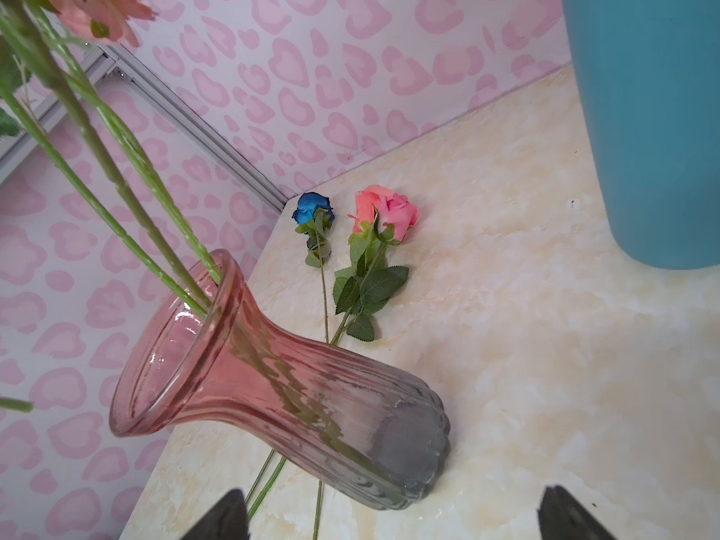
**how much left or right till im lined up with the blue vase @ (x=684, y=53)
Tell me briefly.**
Maybe 5 inches right.

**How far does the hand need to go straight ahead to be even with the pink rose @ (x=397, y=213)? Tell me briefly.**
Around 15 inches to go.

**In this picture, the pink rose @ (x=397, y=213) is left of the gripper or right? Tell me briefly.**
Right.

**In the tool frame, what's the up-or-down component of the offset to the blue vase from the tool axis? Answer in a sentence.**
Shift 4 inches up to line up.

